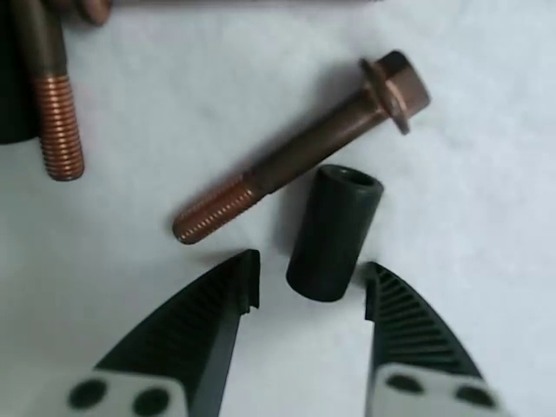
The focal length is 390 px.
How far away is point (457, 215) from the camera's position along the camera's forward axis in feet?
0.42

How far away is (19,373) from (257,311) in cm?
11.2

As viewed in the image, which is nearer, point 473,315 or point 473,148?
point 473,148

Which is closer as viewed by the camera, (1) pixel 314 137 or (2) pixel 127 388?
(2) pixel 127 388

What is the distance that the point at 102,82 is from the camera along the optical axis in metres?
0.12

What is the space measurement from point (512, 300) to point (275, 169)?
0.328 feet

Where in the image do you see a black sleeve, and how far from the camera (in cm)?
(334, 230), 11.7 cm

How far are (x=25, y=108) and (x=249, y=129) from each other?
0.06 m

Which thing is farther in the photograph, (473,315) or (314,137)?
(473,315)

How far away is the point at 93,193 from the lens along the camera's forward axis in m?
0.13

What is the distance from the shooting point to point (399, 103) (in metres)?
0.10

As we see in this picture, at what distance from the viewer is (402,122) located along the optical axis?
0.338ft

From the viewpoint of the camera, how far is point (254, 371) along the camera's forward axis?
164 mm

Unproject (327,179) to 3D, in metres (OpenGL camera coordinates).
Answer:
(0.015, 0.007, -0.115)

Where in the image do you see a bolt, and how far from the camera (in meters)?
(300, 155), 0.113 meters

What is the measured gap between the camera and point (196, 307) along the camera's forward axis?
104 mm

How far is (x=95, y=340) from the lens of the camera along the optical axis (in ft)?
0.53

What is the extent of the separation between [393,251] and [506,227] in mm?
37

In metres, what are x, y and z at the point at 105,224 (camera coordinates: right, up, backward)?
(-0.059, -0.007, -0.136)
